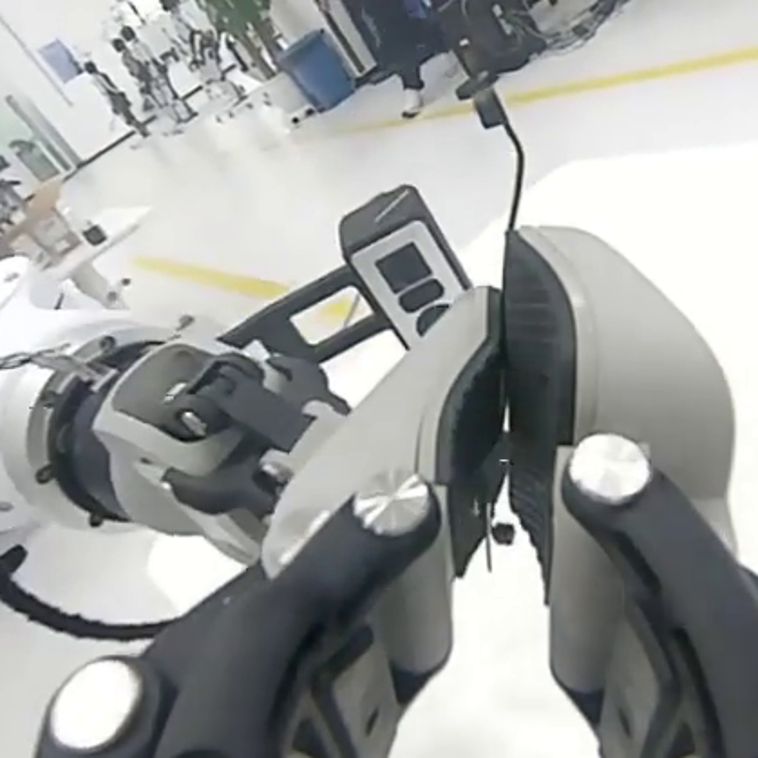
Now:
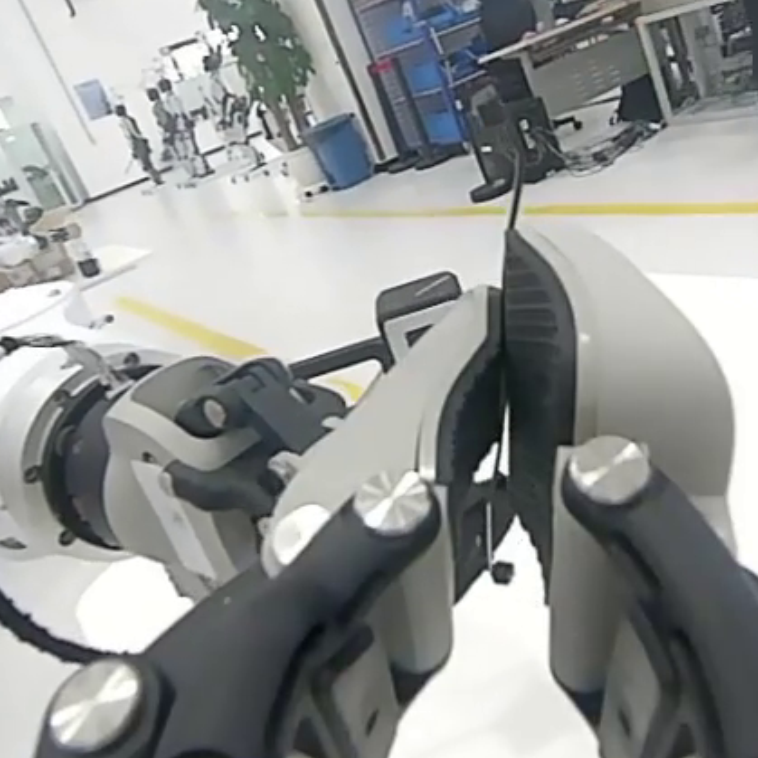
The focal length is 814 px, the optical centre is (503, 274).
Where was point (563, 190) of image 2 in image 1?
[546, 73]
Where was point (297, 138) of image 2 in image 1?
[272, 64]
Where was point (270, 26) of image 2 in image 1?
out of view
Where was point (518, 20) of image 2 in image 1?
out of view
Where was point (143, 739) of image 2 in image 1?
on the gripper
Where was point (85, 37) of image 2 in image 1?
out of view
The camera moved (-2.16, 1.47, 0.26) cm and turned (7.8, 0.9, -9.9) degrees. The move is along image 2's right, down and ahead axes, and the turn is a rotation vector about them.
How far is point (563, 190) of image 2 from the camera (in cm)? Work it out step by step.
Same point in image 1: (546, 73)
Lens distortion: small
Without the rotation = (546, 73) rotated by (-7.8, -0.9, 9.9) degrees = (556, 196)
Parallax in x = 556 − 563 = -7 px, too small to triangulate
Depth by eye ≈ 386.0 cm
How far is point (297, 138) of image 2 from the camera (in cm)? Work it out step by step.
Same point in image 1: (272, 64)
Lens distortion: small
Without the rotation = (272, 64) rotated by (-7.8, -0.9, 9.9) degrees = (294, 141)
Parallax in x = 294 − 297 = -3 px, too small to triangulate
Depth by eye ≈ 551.1 cm
